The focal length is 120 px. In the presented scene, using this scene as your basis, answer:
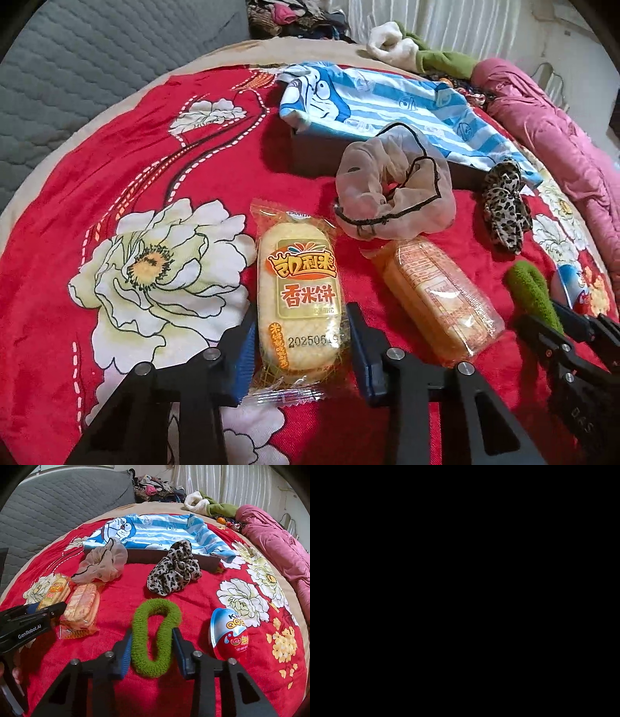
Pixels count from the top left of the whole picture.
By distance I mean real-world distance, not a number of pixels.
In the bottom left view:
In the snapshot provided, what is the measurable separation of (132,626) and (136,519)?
38.4 centimetres

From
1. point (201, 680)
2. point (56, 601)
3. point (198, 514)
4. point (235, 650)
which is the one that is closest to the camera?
point (201, 680)

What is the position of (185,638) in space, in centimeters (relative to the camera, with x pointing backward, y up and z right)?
(-12.6, -4.2, 3.5)

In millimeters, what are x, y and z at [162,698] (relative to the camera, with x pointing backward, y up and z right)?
(-84, -92, 8)

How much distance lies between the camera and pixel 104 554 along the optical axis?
6.56 inches

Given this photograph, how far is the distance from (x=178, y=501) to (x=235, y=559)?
1.880 meters

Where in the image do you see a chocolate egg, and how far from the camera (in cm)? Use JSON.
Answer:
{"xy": [229, 633], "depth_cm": 9.6}

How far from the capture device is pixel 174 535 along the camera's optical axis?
32.4cm

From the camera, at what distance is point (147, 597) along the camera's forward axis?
0.164 metres

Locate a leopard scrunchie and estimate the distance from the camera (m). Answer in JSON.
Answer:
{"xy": [174, 567], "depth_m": 0.162}

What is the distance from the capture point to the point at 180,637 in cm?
10.1

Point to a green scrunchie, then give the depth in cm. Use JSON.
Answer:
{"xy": [155, 635], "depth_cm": 12.6}

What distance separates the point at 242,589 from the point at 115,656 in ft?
0.751

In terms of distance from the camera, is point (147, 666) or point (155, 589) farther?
point (155, 589)

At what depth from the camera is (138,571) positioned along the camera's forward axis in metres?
0.208

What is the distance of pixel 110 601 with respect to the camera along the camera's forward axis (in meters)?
0.162

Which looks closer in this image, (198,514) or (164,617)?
(164,617)

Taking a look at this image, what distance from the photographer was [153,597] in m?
0.163

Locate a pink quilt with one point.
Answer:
(275, 542)

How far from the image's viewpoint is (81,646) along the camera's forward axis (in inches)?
4.59

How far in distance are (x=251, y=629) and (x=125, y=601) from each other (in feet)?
0.621
